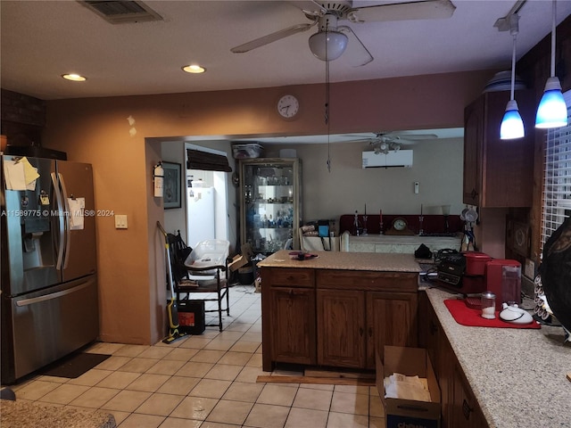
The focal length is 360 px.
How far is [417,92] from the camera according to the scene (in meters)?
2.86

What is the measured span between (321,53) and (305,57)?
830mm

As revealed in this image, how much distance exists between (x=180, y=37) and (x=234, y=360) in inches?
99.8

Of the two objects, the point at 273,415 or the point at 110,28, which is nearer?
the point at 110,28

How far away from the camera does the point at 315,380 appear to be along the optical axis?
9.21 feet

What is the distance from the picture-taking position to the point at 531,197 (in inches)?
91.4

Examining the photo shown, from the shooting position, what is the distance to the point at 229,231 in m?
5.87

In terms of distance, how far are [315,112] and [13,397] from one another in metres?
2.61

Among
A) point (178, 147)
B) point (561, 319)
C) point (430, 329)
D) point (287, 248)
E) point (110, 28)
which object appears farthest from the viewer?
point (287, 248)

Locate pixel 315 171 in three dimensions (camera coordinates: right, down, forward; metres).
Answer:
(0.51, -0.72, 6.20)

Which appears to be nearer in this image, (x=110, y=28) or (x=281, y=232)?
(x=110, y=28)

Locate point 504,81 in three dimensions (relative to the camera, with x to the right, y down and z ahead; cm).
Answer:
(137, -83, 228)

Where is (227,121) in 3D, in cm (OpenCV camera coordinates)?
(-51, -81, 321)

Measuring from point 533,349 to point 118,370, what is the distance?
9.66 ft

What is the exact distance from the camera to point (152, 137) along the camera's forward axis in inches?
133

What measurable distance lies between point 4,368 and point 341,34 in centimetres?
324

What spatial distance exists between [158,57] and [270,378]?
2.46m

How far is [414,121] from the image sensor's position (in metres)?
2.87

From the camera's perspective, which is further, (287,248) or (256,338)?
(287,248)

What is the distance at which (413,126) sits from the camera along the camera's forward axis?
2.91m

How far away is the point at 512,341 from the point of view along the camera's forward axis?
159cm

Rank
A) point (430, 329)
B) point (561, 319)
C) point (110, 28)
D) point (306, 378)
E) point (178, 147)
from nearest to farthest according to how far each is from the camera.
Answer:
point (561, 319) → point (110, 28) → point (430, 329) → point (306, 378) → point (178, 147)

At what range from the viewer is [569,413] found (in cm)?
108
